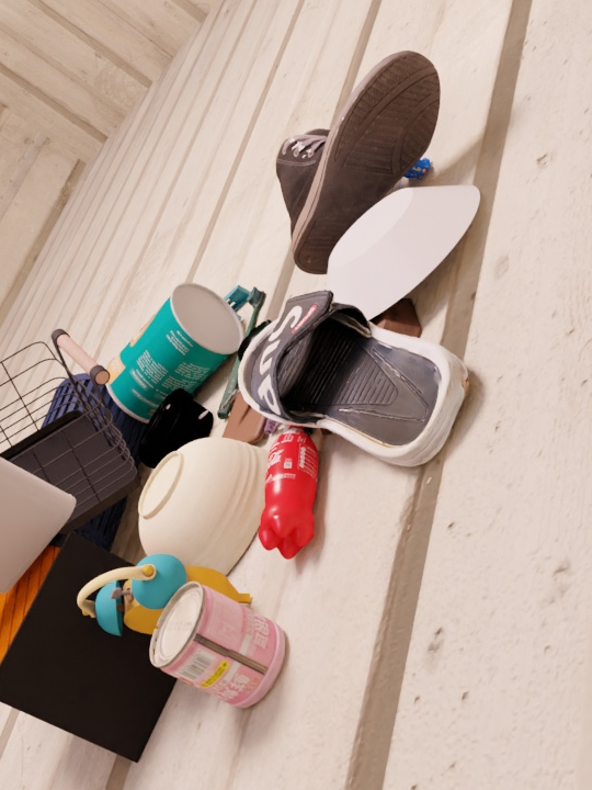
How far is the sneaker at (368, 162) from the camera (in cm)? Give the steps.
Opposite edges: (437, 73), (291, 249)
Real size parallel to the image plane: about 21.7 cm
Apparent size = sqrt((437 - 291)^2 + (249 - 73)^2) = 229 px
Focal length: about 1010 px
Distance = focal length * real size / apparent size = 1010 * 21.7 / 229 = 95.7 cm
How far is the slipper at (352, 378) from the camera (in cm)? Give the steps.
Opposite edges: (256, 334), (451, 429)
Real size parallel to the image plane: about 16.7 cm
Apparent size = sqrt((451 - 256)^2 + (429 - 334)^2) = 217 px
Distance = focal length * real size / apparent size = 1010 * 16.7 / 217 = 77.7 cm
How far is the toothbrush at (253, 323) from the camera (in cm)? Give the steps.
Opposite edges: (255, 286), (220, 418)
Real size parallel to the image plane: about 15.2 cm
Apparent size = sqrt((255 - 220)^2 + (418 - 286)^2) = 137 px
Distance = focal length * real size / apparent size = 1010 * 15.2 / 137 = 112.1 cm
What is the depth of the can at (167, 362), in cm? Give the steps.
Opposite edges: (117, 405), (225, 301)
Real size parallel to the image plane: about 17.5 cm
Apparent size = sqrt((225 - 117)^2 + (405 - 301)^2) = 150 px
Distance = focal length * real size / apparent size = 1010 * 17.5 / 150 = 117.8 cm
